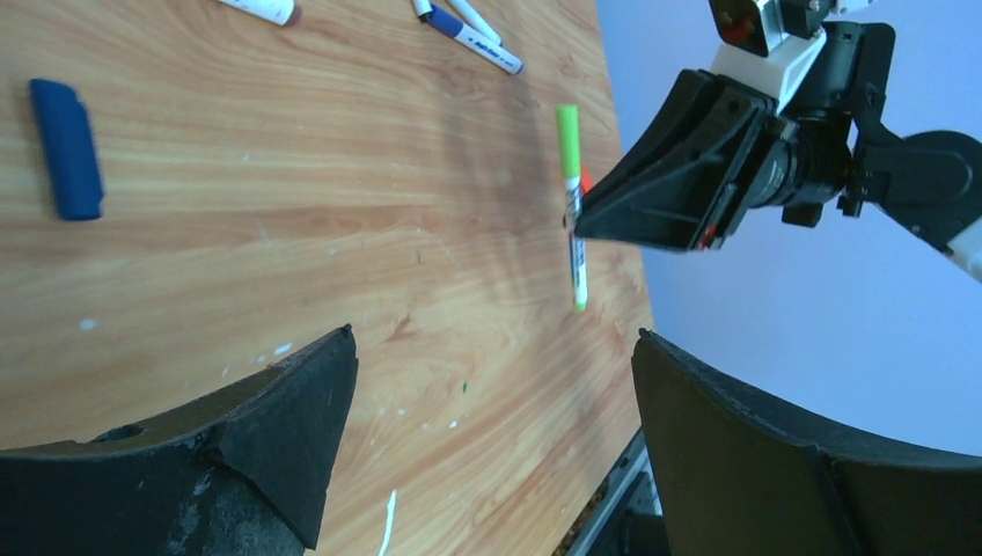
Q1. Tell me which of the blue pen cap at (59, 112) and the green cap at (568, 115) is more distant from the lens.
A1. The green cap.

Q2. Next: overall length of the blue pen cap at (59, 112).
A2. 1.7 in.

